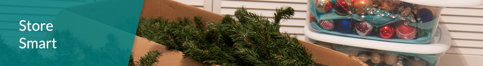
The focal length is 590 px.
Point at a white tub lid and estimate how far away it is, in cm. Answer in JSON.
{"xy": [389, 46], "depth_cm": 169.6}
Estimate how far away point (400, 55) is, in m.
1.726
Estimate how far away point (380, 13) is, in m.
1.693
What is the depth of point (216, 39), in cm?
152.0
